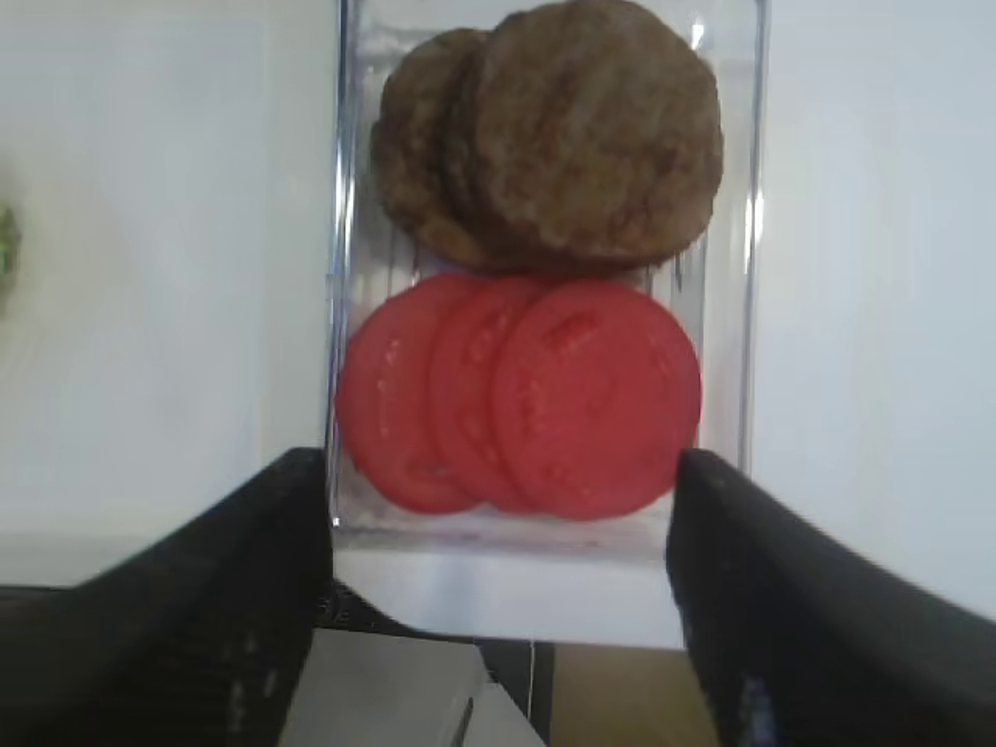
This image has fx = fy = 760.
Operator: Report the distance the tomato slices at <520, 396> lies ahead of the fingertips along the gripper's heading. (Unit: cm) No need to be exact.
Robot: 12 cm or so.
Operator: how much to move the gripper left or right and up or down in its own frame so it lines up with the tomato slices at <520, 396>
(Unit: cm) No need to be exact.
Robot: The gripper should go 1 cm right and 4 cm down.
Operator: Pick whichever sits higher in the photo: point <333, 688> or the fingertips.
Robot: In the photo, the fingertips appear higher than point <333, 688>.
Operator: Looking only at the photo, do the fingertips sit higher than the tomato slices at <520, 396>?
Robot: No.
